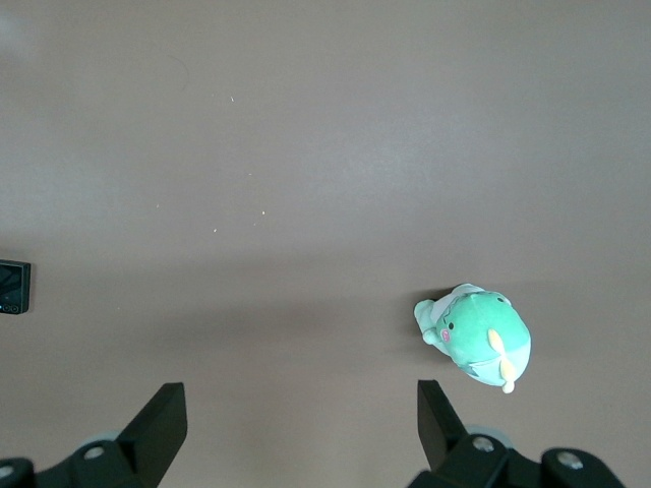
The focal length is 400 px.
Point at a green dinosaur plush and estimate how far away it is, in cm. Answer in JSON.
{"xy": [473, 324], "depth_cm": 45.3}
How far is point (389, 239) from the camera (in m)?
0.613
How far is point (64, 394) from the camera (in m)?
0.654
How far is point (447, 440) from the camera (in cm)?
11.4
